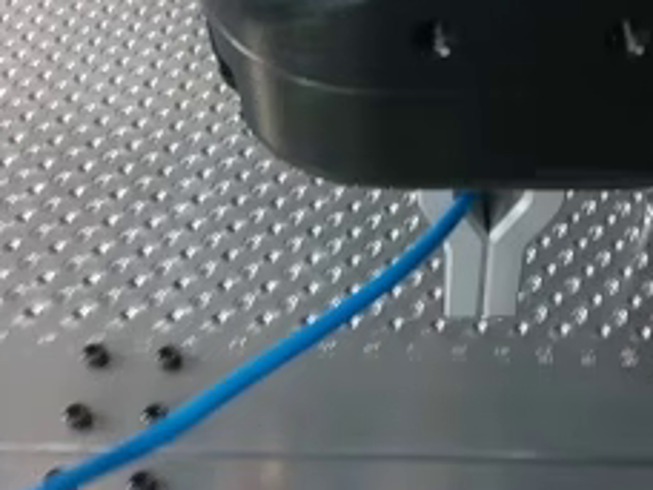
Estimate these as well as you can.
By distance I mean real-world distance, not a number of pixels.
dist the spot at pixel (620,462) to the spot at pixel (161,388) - 19.4 centimeters
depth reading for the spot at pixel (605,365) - 38.8 centimeters
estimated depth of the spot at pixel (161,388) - 37.4 centimeters
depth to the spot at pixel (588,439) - 35.8 centimeters
